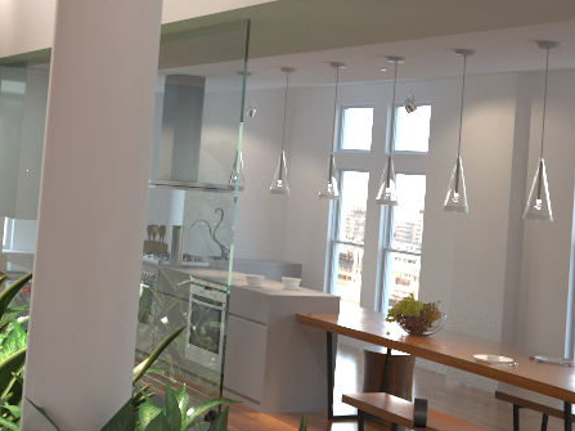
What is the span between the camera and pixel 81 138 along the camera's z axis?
10.9 ft

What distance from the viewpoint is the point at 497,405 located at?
365 inches

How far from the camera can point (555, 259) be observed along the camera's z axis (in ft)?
31.0

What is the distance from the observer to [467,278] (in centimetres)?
1019

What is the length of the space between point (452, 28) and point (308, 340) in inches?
172

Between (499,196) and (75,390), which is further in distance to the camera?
(499,196)

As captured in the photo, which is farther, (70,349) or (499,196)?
(499,196)

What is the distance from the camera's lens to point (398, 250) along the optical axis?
37.4 feet

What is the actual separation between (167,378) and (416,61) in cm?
366

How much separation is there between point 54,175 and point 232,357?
5.39 metres

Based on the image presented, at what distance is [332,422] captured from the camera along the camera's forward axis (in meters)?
8.09

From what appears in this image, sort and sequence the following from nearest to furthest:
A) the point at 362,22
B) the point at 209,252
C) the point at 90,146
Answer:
1. the point at 90,146
2. the point at 362,22
3. the point at 209,252

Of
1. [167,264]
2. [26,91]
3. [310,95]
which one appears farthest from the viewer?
[310,95]

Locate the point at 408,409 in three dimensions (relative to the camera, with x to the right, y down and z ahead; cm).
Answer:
(69, 111, 673)

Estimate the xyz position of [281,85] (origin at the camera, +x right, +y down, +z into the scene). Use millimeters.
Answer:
(-60, -1210, 10579)

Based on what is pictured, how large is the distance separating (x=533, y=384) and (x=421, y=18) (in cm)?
272

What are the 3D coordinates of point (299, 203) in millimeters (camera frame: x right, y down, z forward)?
(128, -136, 12983)

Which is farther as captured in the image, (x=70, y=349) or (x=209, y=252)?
(x=209, y=252)

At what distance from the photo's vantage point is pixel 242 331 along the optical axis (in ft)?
27.9

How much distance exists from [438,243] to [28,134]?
502cm

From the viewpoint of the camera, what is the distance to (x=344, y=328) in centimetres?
776

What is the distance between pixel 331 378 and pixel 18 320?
2.72 meters

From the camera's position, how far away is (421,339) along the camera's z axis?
7.44 meters
